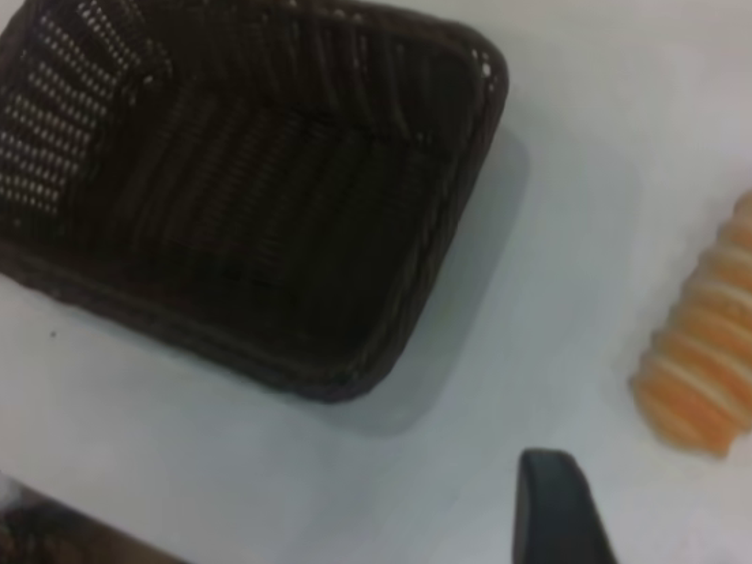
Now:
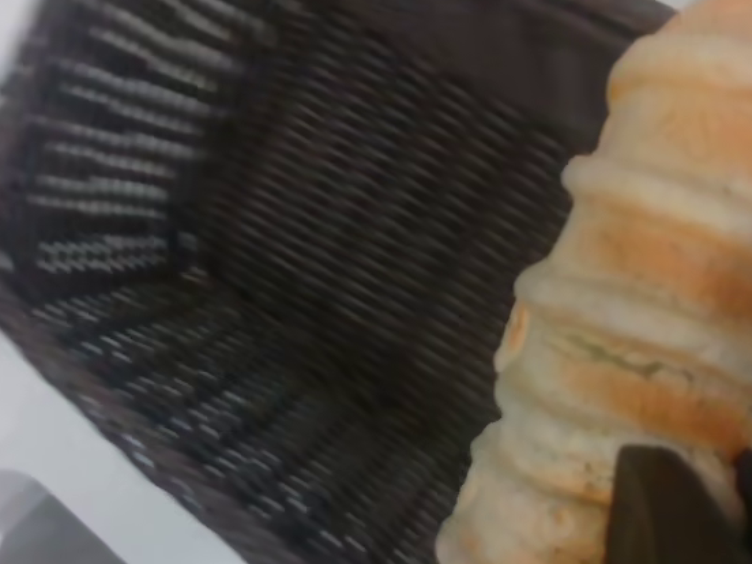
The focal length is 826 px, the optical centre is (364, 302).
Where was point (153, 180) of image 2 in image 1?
[56, 187]
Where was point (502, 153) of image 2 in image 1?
[298, 146]
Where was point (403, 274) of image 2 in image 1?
[242, 227]
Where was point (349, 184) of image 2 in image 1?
[200, 180]
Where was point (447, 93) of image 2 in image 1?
[261, 119]
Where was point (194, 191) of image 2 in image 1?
[86, 202]
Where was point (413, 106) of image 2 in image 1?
[240, 129]
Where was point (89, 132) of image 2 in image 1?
[18, 144]
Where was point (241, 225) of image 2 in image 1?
[123, 219]
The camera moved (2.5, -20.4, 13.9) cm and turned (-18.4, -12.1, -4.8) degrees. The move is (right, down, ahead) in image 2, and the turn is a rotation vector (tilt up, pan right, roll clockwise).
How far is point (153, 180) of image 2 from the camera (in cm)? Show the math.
Same point in image 1: (56, 187)
Lens distortion: small
With the camera's turn undone = (56, 187) rotated by (18.4, 12.1, 4.8) degrees = (245, -112)
Parallax in y = -112 - 180 = -292 px
Pixels from centre = -112 - 302 = -414 px
Depth = (focal length × move down - pixels from centre × move ahead) / parallax = (826 × (-20.4) - (-414) × 13.9) / (-292) = (-16850.4 - (-5754.6)) / (-292) = -11095.8 / (-292) = 38.0 cm
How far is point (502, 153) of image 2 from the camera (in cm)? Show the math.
Same point in image 1: (298, 146)
Lens distortion: small
With the camera's turn undone = (298, 146) rotated by (18.4, 12.1, 4.8) degrees = (505, -159)
Parallax in y = -159 - 153 = -312 px
Pixels from centre = -159 - 302 = -461 px
Depth = (focal length × move down - pixels from centre × move ahead) / parallax = (826 × (-20.4) - (-461) × 13.9) / (-312) = (-16850.4 - (-6407.9)) / (-312) = -10442.5 / (-312) = 33.5 cm
